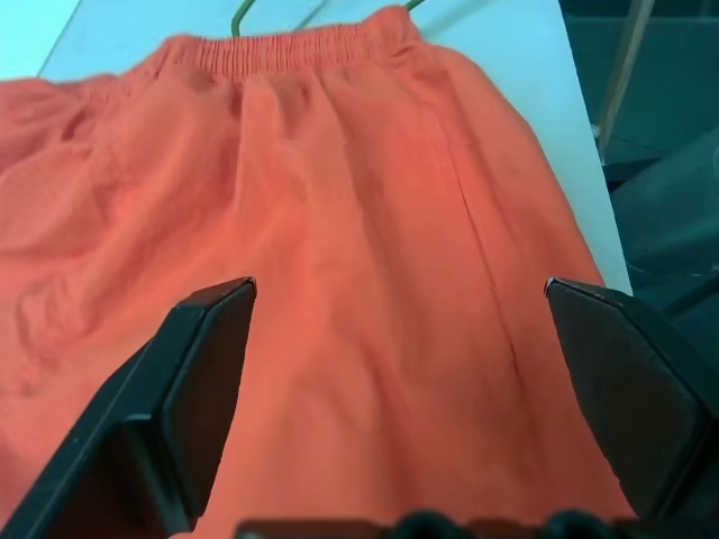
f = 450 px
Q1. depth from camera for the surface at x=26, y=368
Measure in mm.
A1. It's about 195 millimeters away.

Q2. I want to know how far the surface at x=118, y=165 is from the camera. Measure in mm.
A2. Around 212 millimeters.

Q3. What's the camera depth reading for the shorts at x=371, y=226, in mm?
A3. It's roughly 175 millimeters from the lens.

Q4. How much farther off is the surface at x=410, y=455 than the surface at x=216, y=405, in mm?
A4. The surface at x=410, y=455 is farther by 68 millimeters.

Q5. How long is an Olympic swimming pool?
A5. 50 metres.

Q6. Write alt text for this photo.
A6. An orange-red garment with a gathered waistband lies on a pale surface in front of two dark gripper fingers.

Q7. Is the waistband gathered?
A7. Yes, it looks elasticated.

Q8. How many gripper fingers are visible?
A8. Two.

